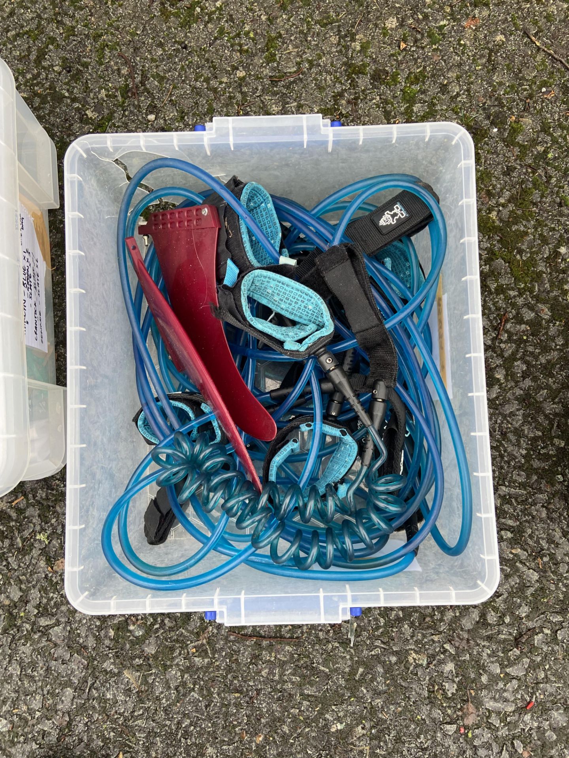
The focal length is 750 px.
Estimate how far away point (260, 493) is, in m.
0.668
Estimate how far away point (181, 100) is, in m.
0.818
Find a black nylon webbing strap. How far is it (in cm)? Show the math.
Location: (356, 305)
Endpoints: (325, 251), (394, 386)
Span in the image = sqrt((394 - 325)**2 + (386 - 251)**2) = 152 px
Real span ~ 13.4 cm
Depth = focal length * real span / span in the image = 750 * 13.4 / 152 = 66.1 cm
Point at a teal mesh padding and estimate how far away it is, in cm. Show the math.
Location: (287, 307)
Endpoints: (243, 277), (325, 336)
Span in the image = sqrt((325 - 243)**2 + (336 - 277)**2) = 101 px
Real span ~ 8.9 cm
Depth = focal length * real span / span in the image = 750 * 8.9 / 101 = 66.1 cm
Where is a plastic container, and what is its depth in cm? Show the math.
Location: (114, 388)
Endpoints: (240, 623), (277, 119)
Span in the image = sqrt((277 - 240)**2 + (623 - 119)**2) = 505 px
Real span ~ 46.2 cm
Depth = focal length * real span / span in the image = 750 * 46.2 / 505 = 68.6 cm
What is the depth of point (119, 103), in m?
0.817
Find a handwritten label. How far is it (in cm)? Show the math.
Location: (32, 284)
Endpoints: (21, 205), (38, 349)
Span in the image = sqrt((38 - 21)**2 + (349 - 205)**2) = 145 px
Real span ~ 14.1 cm
Depth = focal length * real span / span in the image = 750 * 14.1 / 145 = 72.9 cm
